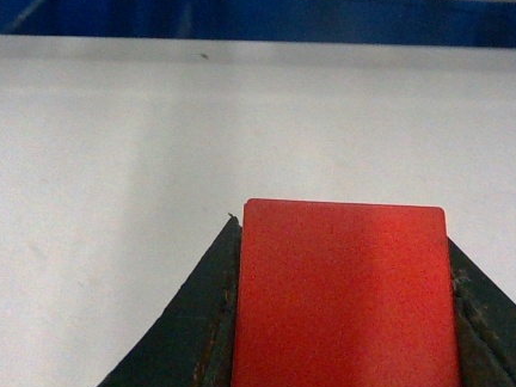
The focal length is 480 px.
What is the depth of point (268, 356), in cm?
7.2
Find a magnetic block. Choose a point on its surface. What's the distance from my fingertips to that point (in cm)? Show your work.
Where the fingertips would meet: at (330, 236), depth ~ 10.1 cm
Magnetic block: at (346, 317), depth ~ 7.5 cm
Forward = object depth - fingertip depth = 7.5 - 10.1 = -2.6 cm
Right of the fingertips ~ 0.0 cm
Down from the fingertips ~ 0.7 cm
Straight-line distance = sqrt(forward**2 + right**2 + down**2) = sqrt((-2.6)**2 + 0.0**2 + 0.7**2) = 2.7 cm
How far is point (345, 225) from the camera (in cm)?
8.1
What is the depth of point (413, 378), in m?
0.073
